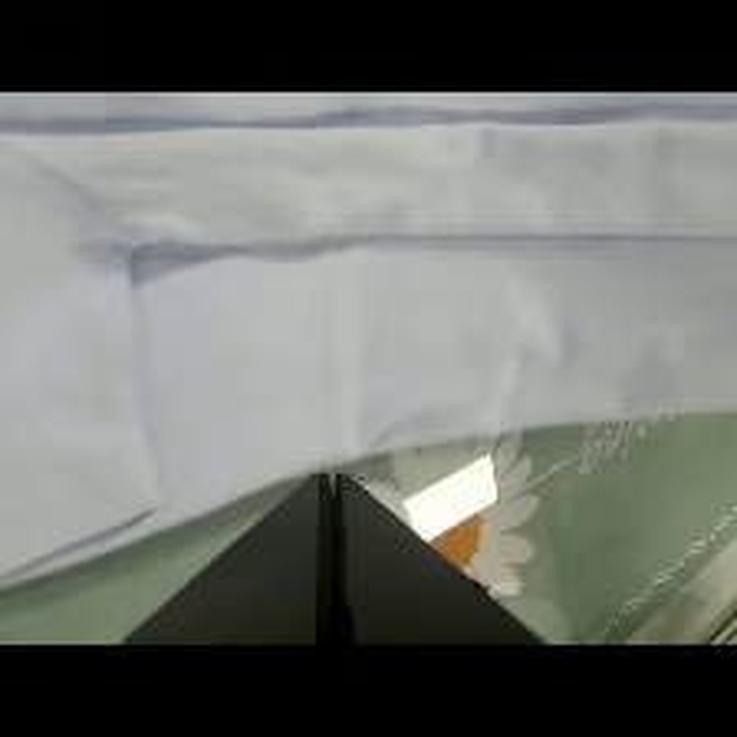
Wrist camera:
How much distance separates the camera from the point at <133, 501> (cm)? Approx. 27.0 centimetres
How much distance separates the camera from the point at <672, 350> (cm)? Approx. 46.4 centimetres
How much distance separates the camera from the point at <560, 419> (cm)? Approx. 40.9 centimetres
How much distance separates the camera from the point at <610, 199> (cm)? Approx. 41.6 centimetres
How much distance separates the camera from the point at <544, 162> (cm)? Approx. 38.4 centimetres
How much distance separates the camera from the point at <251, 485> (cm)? Approx. 29.8 centimetres
